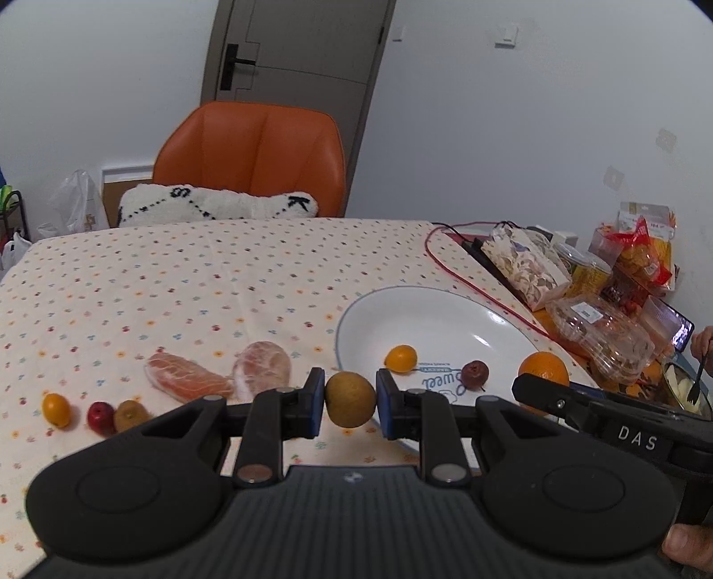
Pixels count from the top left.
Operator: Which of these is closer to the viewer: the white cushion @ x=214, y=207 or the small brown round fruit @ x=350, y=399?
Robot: small brown round fruit
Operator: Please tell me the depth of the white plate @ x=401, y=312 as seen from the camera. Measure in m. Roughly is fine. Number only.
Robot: 0.33
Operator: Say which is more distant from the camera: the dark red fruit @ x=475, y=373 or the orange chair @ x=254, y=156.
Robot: orange chair
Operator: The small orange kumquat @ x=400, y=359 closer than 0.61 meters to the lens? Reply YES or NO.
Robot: YES
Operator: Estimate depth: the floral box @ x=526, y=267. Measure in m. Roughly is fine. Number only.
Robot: 0.44
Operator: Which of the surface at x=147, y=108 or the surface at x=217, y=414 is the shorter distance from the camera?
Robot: surface at x=217, y=414
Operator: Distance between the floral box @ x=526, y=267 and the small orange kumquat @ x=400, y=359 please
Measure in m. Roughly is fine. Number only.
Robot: 0.29
